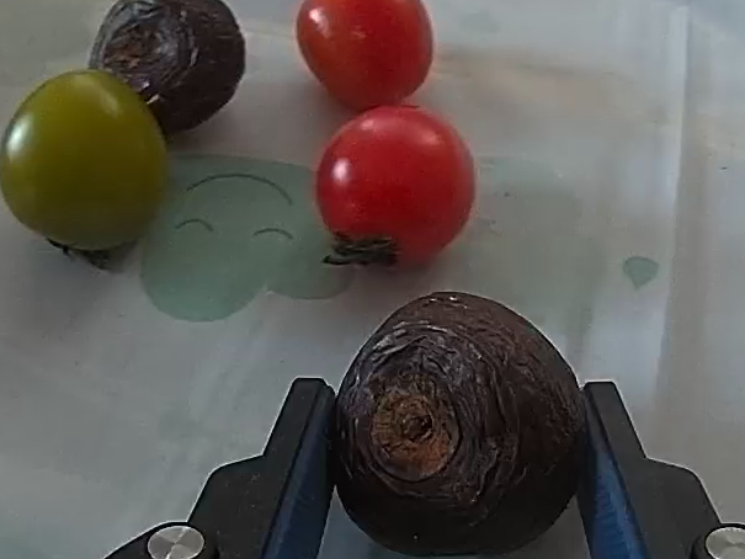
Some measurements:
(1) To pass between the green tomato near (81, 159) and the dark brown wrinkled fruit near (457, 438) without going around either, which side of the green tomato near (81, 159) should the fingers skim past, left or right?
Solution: right
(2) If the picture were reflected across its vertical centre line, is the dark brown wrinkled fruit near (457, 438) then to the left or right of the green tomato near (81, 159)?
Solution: left
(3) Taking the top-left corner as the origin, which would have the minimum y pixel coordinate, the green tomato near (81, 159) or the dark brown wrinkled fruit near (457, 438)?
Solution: the green tomato
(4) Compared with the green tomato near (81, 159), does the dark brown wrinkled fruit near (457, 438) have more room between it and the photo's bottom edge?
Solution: no
